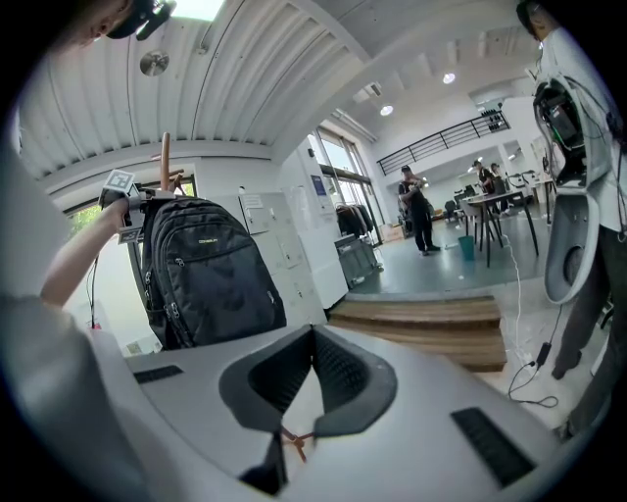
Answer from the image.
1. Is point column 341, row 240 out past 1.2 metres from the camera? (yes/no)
Yes.
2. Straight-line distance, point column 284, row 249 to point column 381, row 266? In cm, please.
203.5
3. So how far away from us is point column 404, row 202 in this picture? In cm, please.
234.3
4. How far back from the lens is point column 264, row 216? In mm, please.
1506
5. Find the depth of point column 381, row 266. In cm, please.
276.3
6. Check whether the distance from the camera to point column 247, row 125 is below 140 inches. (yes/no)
Yes.
